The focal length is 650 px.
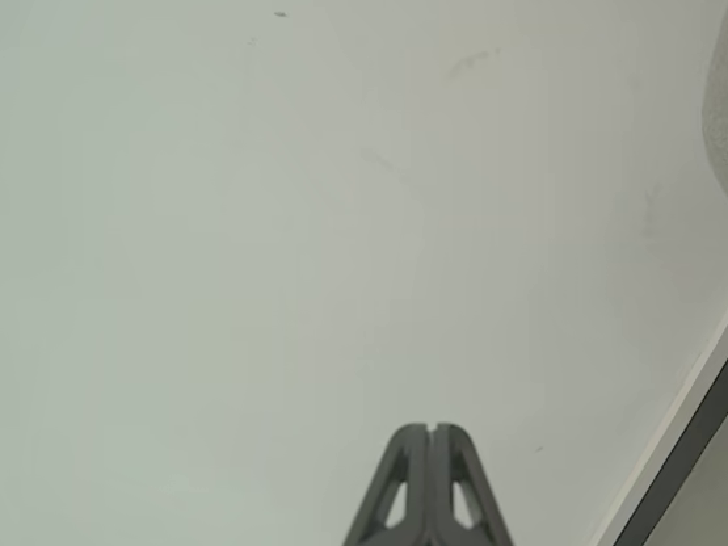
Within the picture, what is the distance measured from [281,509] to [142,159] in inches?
16.08

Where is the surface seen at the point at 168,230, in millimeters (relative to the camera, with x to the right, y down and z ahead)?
(-186, -37, 658)

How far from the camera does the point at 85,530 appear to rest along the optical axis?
76.2cm

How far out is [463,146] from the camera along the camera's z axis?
0.629 metres

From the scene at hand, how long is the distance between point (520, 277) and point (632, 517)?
0.356 m

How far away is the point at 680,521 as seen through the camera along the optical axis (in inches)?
28.66

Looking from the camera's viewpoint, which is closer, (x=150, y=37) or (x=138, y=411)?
(x=150, y=37)

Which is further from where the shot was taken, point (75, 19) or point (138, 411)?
point (138, 411)

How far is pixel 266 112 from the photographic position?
626mm

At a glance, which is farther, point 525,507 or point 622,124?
point 525,507

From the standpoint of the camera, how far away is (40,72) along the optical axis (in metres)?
0.621

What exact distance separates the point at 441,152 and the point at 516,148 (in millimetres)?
71

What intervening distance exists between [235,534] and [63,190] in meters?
0.420

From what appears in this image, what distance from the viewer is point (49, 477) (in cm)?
74.0

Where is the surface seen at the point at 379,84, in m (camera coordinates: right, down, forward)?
(0.015, -0.164, 0.616)

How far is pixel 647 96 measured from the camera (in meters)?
0.611

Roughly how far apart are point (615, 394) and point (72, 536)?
669mm

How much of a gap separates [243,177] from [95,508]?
432 mm

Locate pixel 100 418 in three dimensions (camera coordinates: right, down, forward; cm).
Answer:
(-28.9, 16.0, 71.9)

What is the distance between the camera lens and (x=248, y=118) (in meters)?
0.627

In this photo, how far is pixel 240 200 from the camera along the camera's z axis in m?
0.648
